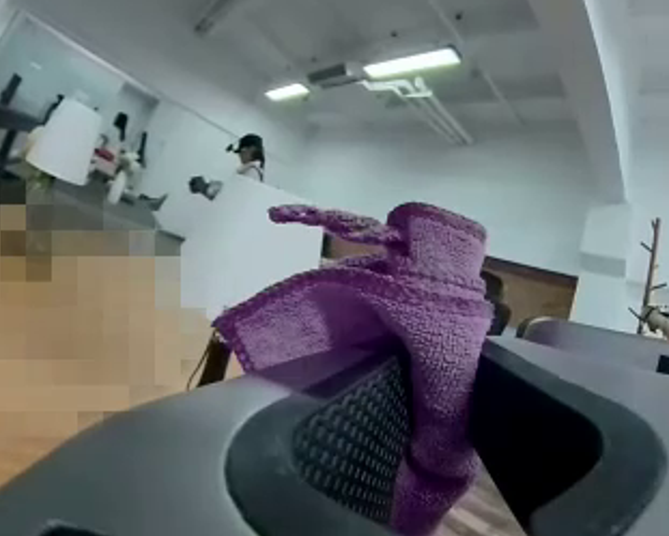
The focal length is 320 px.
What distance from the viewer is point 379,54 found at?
360.3 cm

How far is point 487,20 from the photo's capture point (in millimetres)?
2161

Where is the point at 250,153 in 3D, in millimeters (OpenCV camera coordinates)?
(-619, -772, 2264)

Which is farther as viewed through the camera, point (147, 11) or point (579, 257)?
point (147, 11)

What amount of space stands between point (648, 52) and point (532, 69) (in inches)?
45.38

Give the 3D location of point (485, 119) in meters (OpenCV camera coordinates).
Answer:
(1.841, -1.828, 3.459)

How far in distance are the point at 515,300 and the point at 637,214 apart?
1519mm

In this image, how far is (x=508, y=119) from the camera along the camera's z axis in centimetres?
323.4

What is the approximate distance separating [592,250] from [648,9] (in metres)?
2.091

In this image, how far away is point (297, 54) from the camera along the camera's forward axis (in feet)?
14.934

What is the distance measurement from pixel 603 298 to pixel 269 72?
6320mm

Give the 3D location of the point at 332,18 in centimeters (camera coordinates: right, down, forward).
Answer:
(-20.4, -297.7, 327.8)

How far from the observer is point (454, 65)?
2.977 m

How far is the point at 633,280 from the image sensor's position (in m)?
2.144

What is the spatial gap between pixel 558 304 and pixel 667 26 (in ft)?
8.953

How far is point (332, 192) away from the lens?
18.328ft

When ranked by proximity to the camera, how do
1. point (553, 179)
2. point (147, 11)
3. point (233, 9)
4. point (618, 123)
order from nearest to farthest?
point (618, 123) → point (553, 179) → point (233, 9) → point (147, 11)

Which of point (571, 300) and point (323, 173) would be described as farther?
point (323, 173)

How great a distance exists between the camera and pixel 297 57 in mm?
4633

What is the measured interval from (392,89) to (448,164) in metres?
1.313

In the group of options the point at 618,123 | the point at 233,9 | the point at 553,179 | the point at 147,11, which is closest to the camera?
the point at 618,123

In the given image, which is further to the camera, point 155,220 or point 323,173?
point 323,173

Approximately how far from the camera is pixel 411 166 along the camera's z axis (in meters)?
4.342
